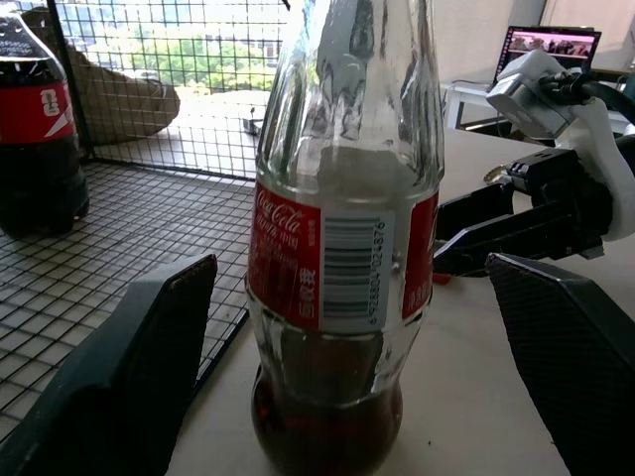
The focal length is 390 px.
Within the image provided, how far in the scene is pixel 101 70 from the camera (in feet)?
1.38

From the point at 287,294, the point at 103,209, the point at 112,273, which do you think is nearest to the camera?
the point at 287,294

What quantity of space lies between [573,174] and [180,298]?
7.98 inches

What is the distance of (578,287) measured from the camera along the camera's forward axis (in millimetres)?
73

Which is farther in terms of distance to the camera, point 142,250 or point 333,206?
point 142,250

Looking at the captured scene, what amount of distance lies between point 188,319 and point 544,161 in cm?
20.0

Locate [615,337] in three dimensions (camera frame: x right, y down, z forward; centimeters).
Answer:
(4.8, 1.6, 6.2)

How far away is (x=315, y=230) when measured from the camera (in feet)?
0.30

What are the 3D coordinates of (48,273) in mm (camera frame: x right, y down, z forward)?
(-155, 19, 224)

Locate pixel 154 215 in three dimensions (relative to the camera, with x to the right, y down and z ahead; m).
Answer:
(-0.123, -0.018, 0.296)

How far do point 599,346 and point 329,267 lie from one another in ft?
0.17

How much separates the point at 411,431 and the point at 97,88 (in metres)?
0.45

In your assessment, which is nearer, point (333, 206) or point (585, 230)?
point (333, 206)

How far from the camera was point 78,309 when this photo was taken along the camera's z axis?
0.20 m

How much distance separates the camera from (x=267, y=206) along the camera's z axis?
0.10 meters

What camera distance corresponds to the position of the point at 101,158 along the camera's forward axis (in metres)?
0.40

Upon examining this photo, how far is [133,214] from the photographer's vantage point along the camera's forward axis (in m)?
0.30

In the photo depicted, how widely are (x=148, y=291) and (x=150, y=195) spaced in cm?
28.2

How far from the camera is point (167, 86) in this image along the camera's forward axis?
1.601 feet

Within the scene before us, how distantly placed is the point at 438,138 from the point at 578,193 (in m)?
0.14

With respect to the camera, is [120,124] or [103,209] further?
[120,124]

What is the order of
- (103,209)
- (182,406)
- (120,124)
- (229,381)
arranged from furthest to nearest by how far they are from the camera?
(120,124) > (103,209) > (229,381) > (182,406)

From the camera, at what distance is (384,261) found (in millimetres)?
93
